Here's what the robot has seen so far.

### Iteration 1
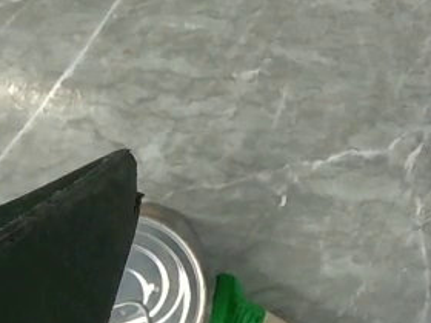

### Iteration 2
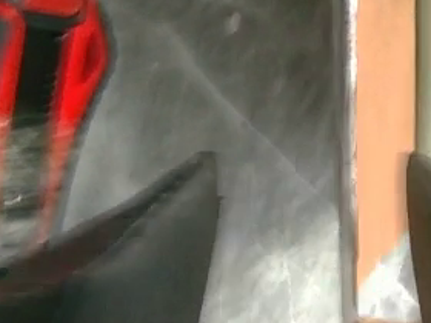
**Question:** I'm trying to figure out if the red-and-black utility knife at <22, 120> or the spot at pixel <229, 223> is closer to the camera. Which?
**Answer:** The red-and-black utility knife at <22, 120>

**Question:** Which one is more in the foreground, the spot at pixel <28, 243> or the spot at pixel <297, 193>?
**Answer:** The spot at pixel <28, 243>

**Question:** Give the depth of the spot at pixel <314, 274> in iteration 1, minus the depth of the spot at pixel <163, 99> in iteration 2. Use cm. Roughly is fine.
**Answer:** 15 cm

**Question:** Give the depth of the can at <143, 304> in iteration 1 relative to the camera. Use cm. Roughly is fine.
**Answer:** 28 cm

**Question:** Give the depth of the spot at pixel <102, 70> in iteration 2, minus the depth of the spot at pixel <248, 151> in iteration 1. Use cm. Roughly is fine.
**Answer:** -19 cm

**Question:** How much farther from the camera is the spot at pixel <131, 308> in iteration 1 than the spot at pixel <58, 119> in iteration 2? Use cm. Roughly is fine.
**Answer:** 8 cm

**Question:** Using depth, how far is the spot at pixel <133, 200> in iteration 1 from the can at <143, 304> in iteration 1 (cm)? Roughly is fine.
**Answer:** 14 cm

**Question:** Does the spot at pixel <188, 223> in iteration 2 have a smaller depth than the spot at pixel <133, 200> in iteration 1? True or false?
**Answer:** True

